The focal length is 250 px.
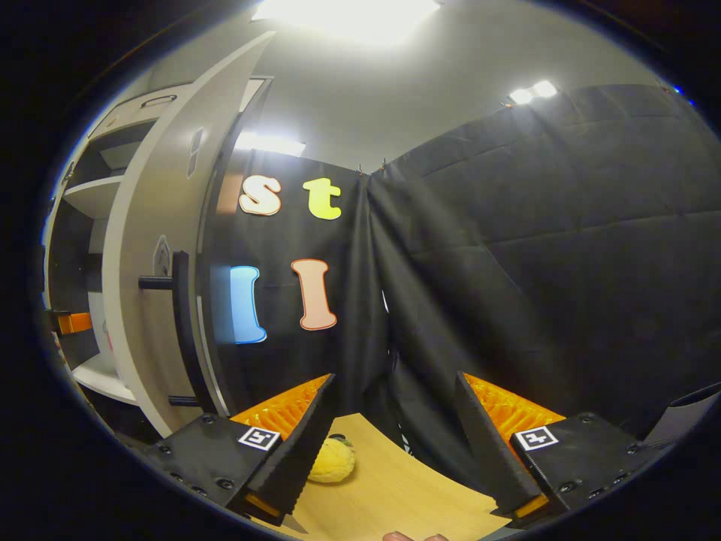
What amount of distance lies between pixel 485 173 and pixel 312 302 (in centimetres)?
86.6

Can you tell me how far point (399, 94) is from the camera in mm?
1628

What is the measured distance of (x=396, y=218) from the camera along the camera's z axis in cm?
112.6

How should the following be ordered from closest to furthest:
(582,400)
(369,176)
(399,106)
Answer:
(582,400) → (369,176) → (399,106)

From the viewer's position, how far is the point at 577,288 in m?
0.454

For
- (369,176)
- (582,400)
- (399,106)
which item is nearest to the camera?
(582,400)

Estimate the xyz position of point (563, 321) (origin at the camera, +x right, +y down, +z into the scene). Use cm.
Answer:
(56.2, 16.2, 48.2)

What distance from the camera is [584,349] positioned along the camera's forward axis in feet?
1.349

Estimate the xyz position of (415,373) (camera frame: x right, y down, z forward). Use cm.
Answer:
(24.3, 54.7, 100.4)

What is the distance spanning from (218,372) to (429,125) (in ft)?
8.516

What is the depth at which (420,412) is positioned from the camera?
0.919m

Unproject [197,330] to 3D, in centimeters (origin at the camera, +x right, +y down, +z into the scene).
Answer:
(-24.1, 9.5, 28.2)

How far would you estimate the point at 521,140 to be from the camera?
1.925 ft

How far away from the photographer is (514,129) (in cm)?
60.1

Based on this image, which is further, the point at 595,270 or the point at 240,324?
the point at 240,324

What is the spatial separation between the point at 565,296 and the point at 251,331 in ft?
3.215

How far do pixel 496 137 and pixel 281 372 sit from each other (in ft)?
4.179

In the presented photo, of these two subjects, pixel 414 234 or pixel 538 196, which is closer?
pixel 538 196

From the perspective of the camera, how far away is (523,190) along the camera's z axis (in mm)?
602

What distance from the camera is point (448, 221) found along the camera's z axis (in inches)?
33.94

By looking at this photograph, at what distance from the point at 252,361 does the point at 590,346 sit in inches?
41.34

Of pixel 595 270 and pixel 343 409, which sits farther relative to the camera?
pixel 343 409

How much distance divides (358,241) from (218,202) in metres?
0.910
